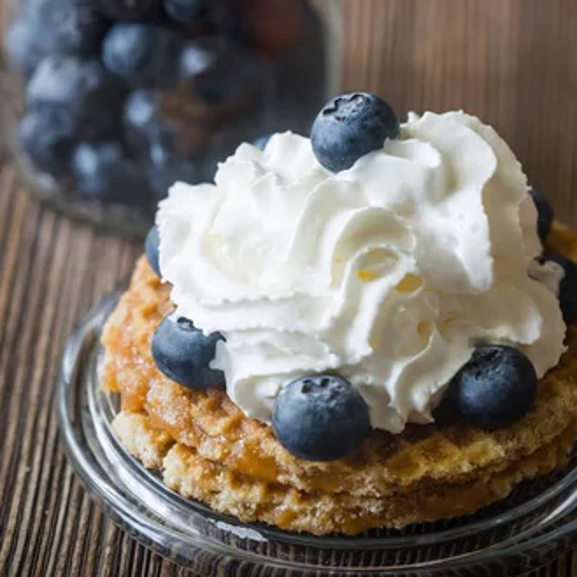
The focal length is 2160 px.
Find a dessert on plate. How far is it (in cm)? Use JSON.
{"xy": [358, 328], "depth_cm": 34.5}
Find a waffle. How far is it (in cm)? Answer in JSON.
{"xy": [377, 465], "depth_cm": 34.5}
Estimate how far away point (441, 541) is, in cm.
35.0
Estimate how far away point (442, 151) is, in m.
0.360
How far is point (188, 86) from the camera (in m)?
0.426
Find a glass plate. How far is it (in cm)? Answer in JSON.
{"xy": [372, 553], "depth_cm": 34.9}
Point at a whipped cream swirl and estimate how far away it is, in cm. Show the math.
Position in the image: (362, 265)
Opposite edges: (165, 272), (544, 269)
Apparent size = sqrt((544 - 165)**2 + (272 - 269)**2) = 379 px
True size ~ 6.2 cm
Distance from the camera = focal length * true size / apparent size = 2160 * 6.2 / 379 = 35.3 cm
